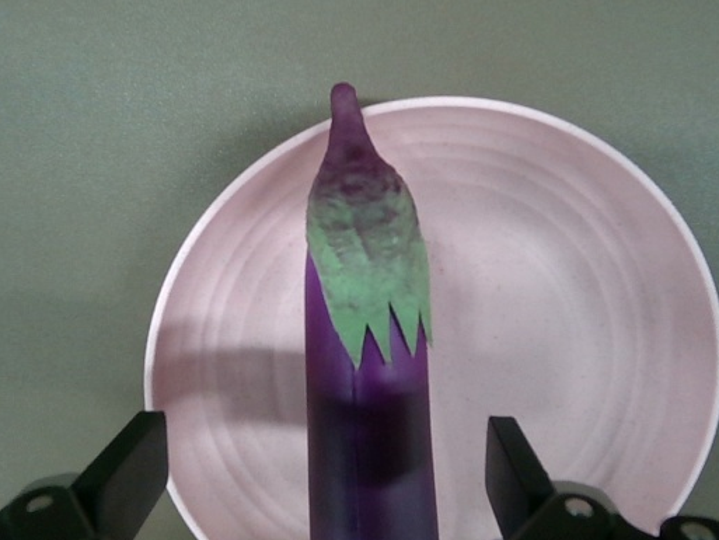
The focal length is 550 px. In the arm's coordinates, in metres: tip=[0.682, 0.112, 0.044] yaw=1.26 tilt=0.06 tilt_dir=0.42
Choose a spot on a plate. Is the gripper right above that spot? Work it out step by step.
Plate: at (576, 316)
Spot straight below the gripper: (327, 447)
Error right in the image: about 0.092 m
Error up in the image: about 0.027 m
Image right, in the arm's axes = (cos(yaw), sin(yaw)) = (cos(1.26), sin(1.26)) = (0.306, 0.952)
Image up, in the arm's axes = (-sin(yaw), cos(yaw)) = (-0.952, 0.306)
Move = error right * image right + error up * image up = 0.092 * (0.306, 0.952) + 0.027 * (-0.952, 0.306) = (0.002, 0.096) m
Target = tip + move = (0.682, 0.112) + (0.002, 0.096) = (0.684, 0.208) m
Distance to move = sqrt(0.002^2 + 0.096^2) = 0.096 m
Lined up (within 0.02 m)? 0.096 >= 0.02, so no
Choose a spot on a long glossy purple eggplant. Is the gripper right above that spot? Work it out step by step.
Long glossy purple eggplant: at (374, 523)
Spot straight below the gripper: (327, 447)
Error right in the image: about 0.013 m
Error up in the image: about -0.014 m
Image right, in the arm's axes = (cos(yaw), sin(yaw)) = (cos(1.26), sin(1.26)) = (0.306, 0.952)
Image up, in the arm's axes = (-sin(yaw), cos(yaw)) = (-0.952, 0.306)
Move = error right * image right + error up * image up = 0.013 * (0.306, 0.952) + (-0.014) * (-0.952, 0.306) = (0.017, 0.008) m
Target = tip + move = (0.682, 0.112) + (0.017, 0.008) = (0.699, 0.120) m
Distance to move = sqrt(0.017^2 + 0.008^2) = 0.019 m
Lined up (within 0.02 m)? 0.019 < 0.02, so yes
